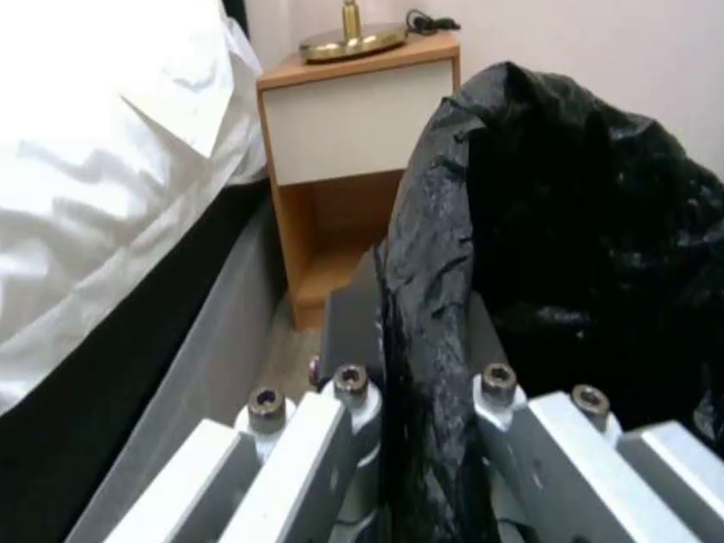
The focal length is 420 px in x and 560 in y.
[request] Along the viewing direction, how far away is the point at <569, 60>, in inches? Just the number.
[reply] 41.5
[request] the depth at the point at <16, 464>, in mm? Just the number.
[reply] 382
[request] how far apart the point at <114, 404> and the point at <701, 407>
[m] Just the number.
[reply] 0.569
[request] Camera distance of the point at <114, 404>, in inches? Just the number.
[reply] 20.2
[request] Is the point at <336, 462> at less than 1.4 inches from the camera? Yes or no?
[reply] no
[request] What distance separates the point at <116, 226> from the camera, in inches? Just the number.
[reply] 17.7
